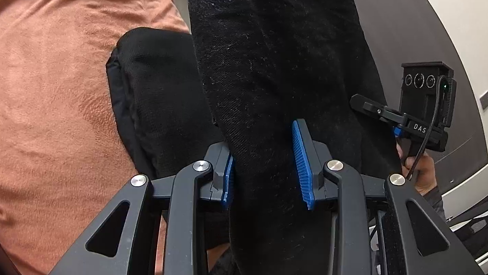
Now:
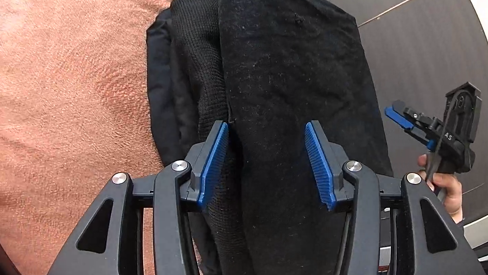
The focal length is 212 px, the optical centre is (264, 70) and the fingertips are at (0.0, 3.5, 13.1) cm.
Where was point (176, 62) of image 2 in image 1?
[125, 82]
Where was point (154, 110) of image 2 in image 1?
[117, 118]
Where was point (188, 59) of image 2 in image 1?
[131, 77]
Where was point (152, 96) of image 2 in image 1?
[115, 108]
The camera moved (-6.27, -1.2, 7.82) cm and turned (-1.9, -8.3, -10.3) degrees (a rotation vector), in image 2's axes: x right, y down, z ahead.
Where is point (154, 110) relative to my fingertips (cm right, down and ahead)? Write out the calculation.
Same point in image 1: (117, 118)
Lens distortion: noticeable, but triangulation still works here
With the camera's turn undone = (117, 118) rotated by (1.9, 8.3, 10.3) degrees = (154, 85)
Parallax in y = 85 - 110 = -25 px
Pixels from centre = 85 - 70 = 15 px
Depth = (focal length · move down - pixels from centre · move ahead) / parallax = (212 · (-1.2) - 15 · 7.82) / (-25) = (-254.4 - 117.3) / (-25) = -371.7 / (-25) = 14.9 cm
Right of the camera ≈ -8.7 cm
Down from the camera ≈ 3.1 cm
Offset = (right, down, depth) - fingertips = (-8.7, 3.1, 14.9) - (0.0, 3.5, 13.1) = (-8.7, -0.4, 1.8) cm
Between the fingers? no
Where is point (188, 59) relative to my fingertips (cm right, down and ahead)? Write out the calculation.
Same point in image 1: (131, 77)
Lens distortion: too large to triangulate
Estimated depth ≈ 14.0 cm
Right of the camera ≈ -5.3 cm
Down from the camera ≈ -0.8 cm
Offset = (right, down, depth) - fingertips = (-5.3, -0.8, 14.0) - (0.0, 3.5, 13.1) = (-5.3, -4.3, 0.9) cm
Between the fingers? no
